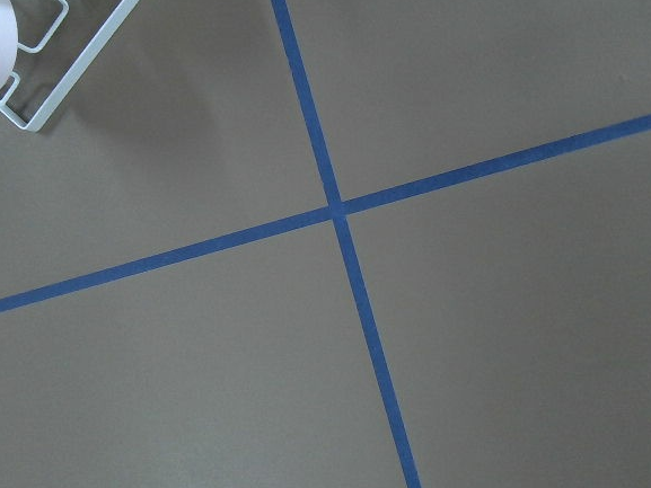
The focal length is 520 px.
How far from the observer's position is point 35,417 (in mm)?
419

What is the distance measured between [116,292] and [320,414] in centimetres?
18.1

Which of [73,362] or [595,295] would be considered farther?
[73,362]

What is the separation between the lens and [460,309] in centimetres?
37.2

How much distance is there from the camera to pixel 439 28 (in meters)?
0.359

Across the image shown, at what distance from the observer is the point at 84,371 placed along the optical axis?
41.1 centimetres

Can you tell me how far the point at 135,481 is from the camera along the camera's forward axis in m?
0.413

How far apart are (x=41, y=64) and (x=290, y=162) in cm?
20.4

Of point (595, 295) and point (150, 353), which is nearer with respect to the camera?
point (595, 295)

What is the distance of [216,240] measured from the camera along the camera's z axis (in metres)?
0.390

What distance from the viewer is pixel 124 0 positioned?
37.2 centimetres

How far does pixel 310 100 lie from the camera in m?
0.373

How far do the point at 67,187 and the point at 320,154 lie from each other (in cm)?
19.7

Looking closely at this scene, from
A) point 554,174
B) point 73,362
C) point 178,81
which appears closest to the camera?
point 554,174

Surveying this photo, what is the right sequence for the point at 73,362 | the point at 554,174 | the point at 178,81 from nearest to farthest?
1. the point at 554,174
2. the point at 178,81
3. the point at 73,362

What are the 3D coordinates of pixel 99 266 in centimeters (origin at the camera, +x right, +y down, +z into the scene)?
(-17.3, 1.7, 40.3)

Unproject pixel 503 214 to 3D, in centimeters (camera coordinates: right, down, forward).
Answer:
(12.3, -2.0, 36.4)

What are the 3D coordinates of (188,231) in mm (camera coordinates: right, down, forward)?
(-102, -9, 392)

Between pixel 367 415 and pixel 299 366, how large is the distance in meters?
0.061

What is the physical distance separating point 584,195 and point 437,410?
18.2 cm

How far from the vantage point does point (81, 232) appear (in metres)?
0.402

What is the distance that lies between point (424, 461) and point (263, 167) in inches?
9.66

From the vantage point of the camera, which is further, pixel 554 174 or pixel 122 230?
pixel 122 230
